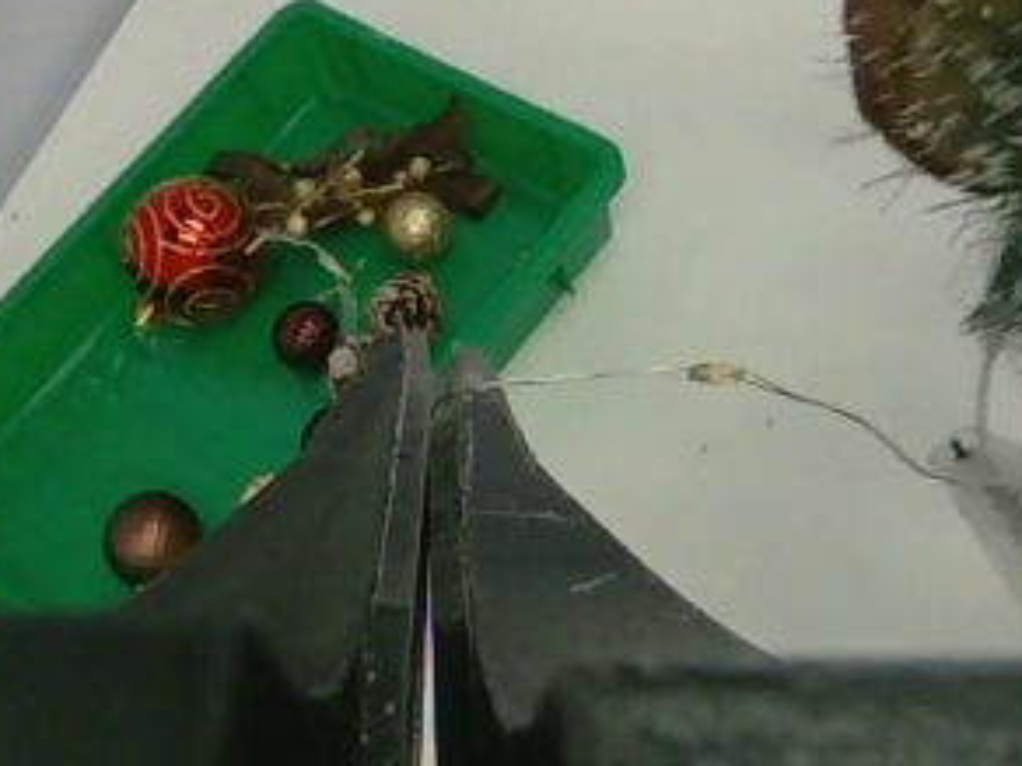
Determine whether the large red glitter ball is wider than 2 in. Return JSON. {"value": true}
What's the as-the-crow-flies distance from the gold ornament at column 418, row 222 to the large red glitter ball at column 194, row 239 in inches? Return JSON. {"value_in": 4.7}
